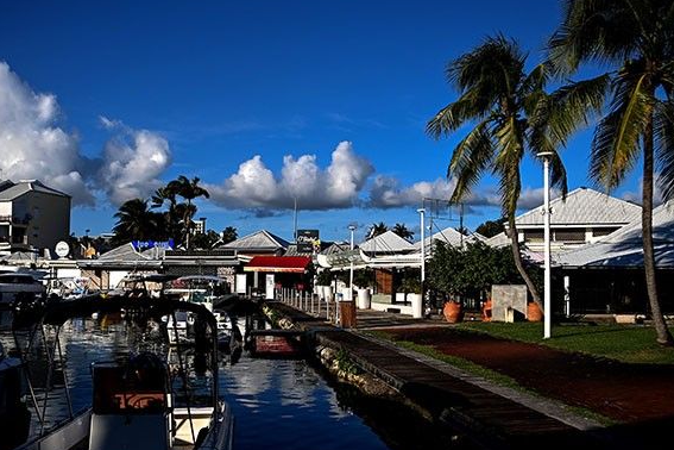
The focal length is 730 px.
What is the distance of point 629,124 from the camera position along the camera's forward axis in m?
19.0

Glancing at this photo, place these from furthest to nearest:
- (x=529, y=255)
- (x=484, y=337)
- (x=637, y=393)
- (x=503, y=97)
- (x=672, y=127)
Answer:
1. (x=529, y=255)
2. (x=503, y=97)
3. (x=484, y=337)
4. (x=672, y=127)
5. (x=637, y=393)

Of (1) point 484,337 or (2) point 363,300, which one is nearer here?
(1) point 484,337

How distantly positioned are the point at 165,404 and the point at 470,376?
8.59 meters

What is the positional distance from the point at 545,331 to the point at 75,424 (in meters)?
17.1

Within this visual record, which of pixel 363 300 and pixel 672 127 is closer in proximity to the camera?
pixel 672 127

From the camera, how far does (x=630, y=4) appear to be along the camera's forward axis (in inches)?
797

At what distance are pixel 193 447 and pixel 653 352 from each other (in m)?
13.3

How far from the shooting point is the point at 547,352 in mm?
20608

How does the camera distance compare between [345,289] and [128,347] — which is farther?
[345,289]

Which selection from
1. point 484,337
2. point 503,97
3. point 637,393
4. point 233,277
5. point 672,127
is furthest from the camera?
point 233,277

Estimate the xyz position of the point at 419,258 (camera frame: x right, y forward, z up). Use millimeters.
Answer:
(4453, 39766, -1855)

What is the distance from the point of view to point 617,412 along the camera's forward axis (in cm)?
1216

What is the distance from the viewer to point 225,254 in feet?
233

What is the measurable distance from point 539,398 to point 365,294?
101 ft

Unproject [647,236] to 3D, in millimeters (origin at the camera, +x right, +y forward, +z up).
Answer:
(8517, 20407, -320)

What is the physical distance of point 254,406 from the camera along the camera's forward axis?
58.7 feet

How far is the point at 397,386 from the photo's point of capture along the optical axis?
16.7 metres

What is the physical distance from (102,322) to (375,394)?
2775 centimetres

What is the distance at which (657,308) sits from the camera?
20963 mm

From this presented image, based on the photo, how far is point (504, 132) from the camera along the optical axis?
29.1 metres

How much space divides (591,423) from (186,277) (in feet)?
105

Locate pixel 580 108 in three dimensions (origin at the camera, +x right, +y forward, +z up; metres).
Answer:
(6.82, 20.84, 3.24)
